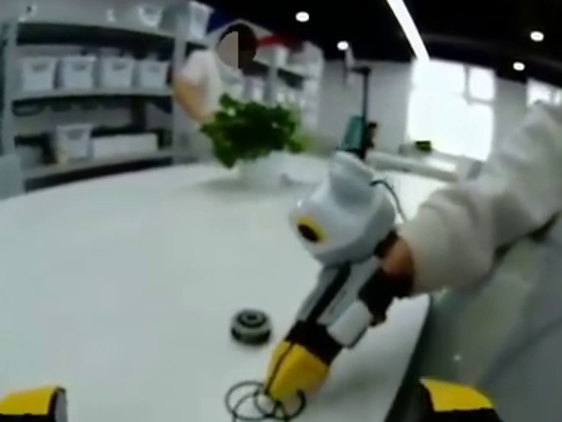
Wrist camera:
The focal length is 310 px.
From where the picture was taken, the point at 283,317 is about 350 millimetres away.
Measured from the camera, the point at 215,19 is 3260 millimetres away.
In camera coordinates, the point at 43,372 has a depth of 199 millimetres.
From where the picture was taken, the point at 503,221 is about 251 millimetres away.
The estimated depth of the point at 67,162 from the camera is 1958 millimetres.
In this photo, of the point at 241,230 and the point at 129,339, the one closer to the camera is the point at 129,339.
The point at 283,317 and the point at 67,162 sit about 2322 millimetres from each other.
